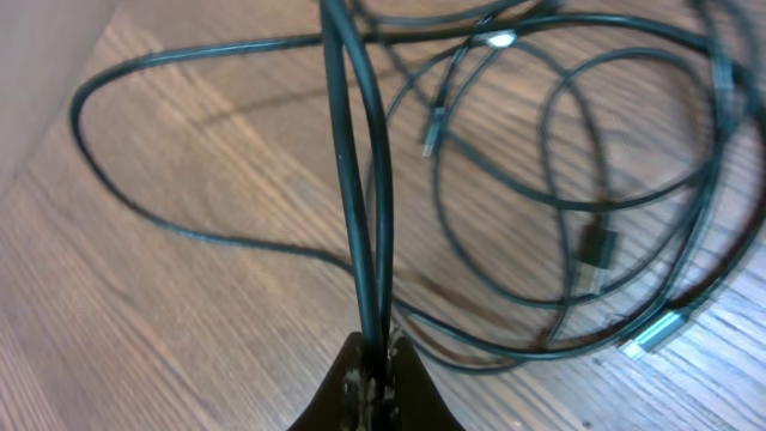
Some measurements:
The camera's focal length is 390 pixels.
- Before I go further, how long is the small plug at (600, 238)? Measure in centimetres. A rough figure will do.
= 3
